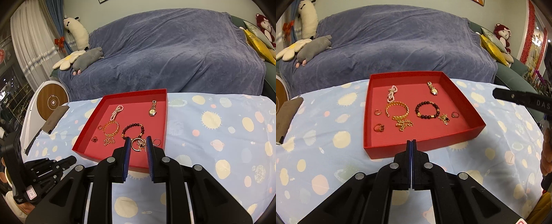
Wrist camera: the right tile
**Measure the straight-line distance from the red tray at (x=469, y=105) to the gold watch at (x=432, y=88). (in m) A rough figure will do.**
0.13

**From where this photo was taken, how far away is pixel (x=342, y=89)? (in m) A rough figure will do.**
0.32

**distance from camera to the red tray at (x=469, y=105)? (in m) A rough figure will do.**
0.25

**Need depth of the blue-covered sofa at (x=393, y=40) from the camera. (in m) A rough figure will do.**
0.86

